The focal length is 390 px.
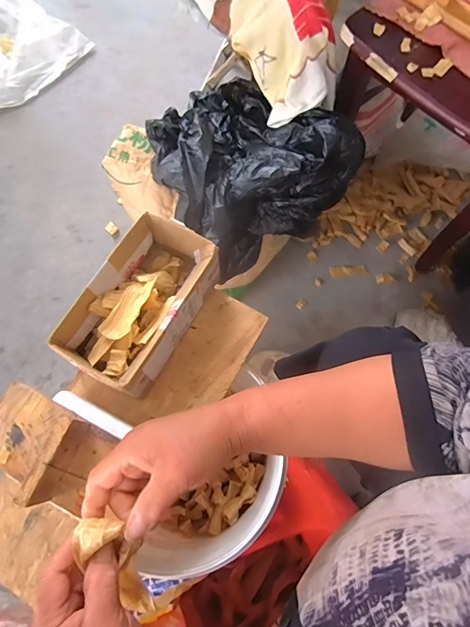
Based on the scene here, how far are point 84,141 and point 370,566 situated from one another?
1.22 m

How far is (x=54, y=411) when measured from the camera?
1.483ft

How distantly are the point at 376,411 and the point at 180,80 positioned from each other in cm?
125.2

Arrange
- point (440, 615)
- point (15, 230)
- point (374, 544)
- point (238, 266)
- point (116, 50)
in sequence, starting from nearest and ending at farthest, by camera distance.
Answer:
point (440, 615) → point (374, 544) → point (238, 266) → point (15, 230) → point (116, 50)

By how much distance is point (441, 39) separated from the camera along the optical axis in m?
0.67

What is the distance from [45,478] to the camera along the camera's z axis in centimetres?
38.1

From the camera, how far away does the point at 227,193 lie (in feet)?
2.30

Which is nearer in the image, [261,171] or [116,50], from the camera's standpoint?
[261,171]

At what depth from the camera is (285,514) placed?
586mm

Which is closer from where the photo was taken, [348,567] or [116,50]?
[348,567]

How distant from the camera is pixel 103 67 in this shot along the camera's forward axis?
126.2 cm

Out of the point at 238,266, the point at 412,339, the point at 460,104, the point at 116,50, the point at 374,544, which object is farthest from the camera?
the point at 116,50

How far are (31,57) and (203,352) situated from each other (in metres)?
1.22

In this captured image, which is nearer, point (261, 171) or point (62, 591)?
point (62, 591)

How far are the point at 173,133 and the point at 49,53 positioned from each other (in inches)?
31.28

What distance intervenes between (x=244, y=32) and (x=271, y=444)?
0.73 m

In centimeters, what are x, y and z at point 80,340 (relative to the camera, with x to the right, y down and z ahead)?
(-20.0, 3.5, 50.2)

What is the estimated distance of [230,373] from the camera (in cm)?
53.7

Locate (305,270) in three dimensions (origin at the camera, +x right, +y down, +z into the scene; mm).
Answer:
(180, -109, 996)

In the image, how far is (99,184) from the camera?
3.541ft

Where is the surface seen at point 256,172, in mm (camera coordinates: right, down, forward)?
(38, -249, 690)

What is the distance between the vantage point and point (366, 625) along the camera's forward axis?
0.798 feet

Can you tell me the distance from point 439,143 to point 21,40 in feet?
4.23
